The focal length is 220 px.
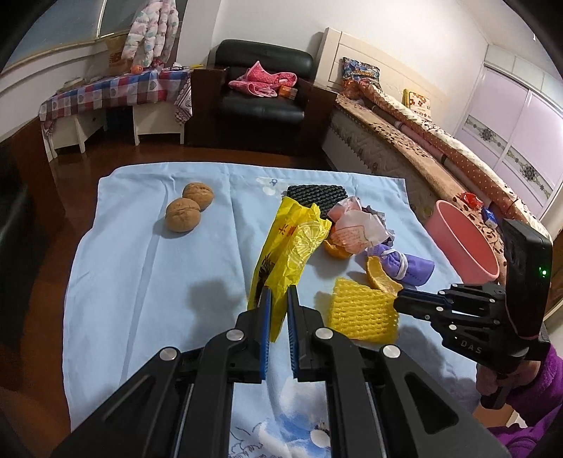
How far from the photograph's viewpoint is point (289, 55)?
129.2cm

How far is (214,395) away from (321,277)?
0.19 metres

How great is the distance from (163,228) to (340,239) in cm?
19.3

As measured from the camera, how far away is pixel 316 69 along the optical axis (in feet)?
4.69

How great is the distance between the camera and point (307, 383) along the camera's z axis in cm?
14.5

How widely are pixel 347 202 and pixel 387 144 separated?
2.632 feet

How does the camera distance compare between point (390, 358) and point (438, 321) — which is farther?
point (438, 321)

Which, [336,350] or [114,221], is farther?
[114,221]

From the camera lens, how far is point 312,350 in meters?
0.07

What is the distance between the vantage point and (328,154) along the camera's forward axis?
1.36m

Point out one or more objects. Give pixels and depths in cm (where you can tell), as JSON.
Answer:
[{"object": "blue tablecloth", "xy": [141, 282], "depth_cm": 16.4}, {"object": "pink bin", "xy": [461, 247], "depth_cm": 28.0}, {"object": "net", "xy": [362, 314]}, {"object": "yellow plastic bag", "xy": [292, 247], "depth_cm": 12.4}]

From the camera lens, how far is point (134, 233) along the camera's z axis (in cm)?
19.1

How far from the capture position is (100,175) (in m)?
0.95

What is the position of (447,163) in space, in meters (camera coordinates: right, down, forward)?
(0.778, -0.352, 0.740)

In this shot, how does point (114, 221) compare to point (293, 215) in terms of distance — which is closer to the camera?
point (293, 215)

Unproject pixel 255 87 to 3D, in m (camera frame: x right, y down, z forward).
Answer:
(-0.162, -1.018, 1.190)

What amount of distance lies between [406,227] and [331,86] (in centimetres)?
182.2

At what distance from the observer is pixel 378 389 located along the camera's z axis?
54 mm
